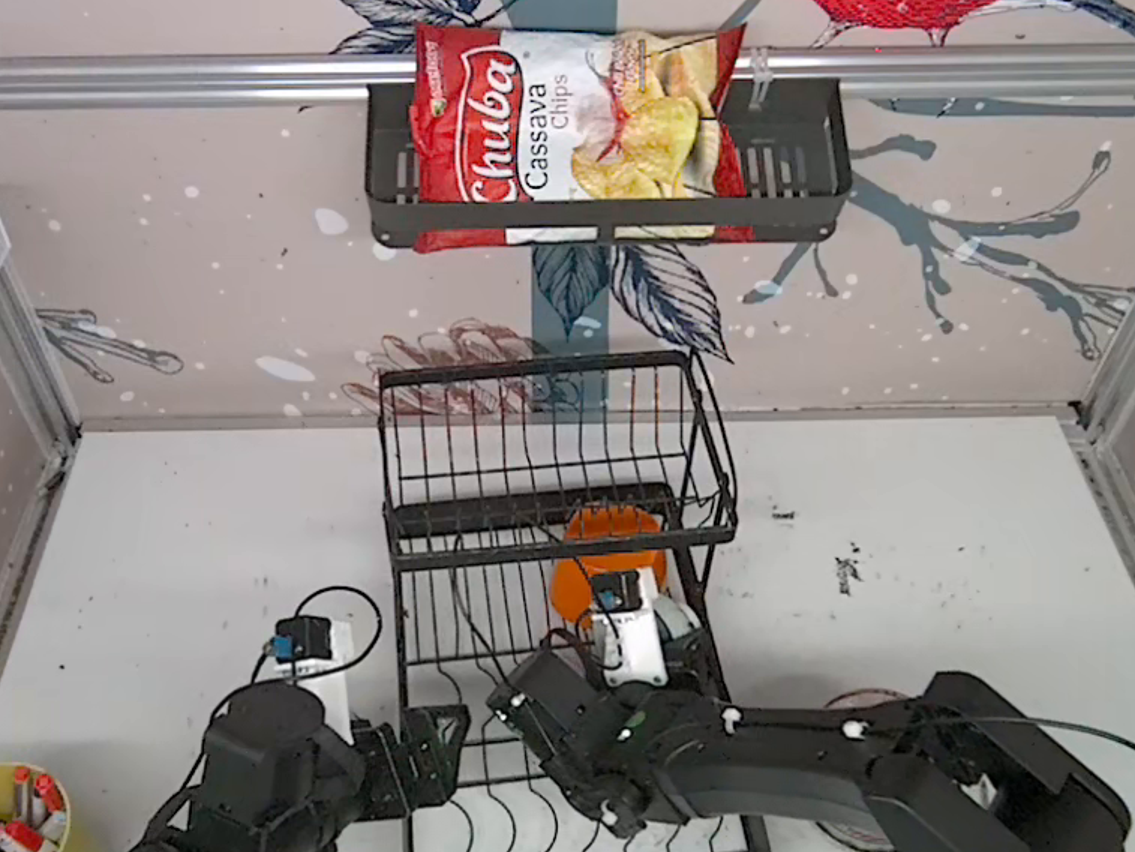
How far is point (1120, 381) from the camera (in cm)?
122.5
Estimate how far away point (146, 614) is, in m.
1.08
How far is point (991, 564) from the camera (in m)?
1.11
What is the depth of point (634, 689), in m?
0.83
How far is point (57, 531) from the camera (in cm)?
115.5
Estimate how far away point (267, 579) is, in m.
1.09
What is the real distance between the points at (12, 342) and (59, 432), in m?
0.13
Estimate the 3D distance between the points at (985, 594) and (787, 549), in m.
0.20
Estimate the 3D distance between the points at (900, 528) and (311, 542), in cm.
62.0
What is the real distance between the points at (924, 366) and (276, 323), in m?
0.72
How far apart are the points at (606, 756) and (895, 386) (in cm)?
72.8
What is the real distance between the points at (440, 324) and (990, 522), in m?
0.63
